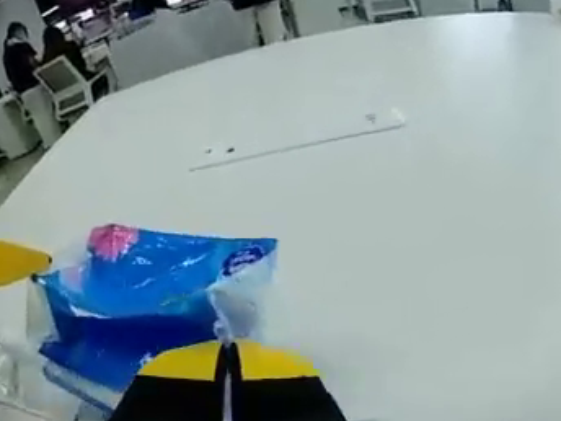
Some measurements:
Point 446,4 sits 95.9 inches from the camera.
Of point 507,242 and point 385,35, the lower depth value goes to point 507,242.
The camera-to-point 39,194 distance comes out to 20.2 inches.
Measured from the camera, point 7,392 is 7.8 inches away.
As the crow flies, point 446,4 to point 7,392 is 137.2 inches.
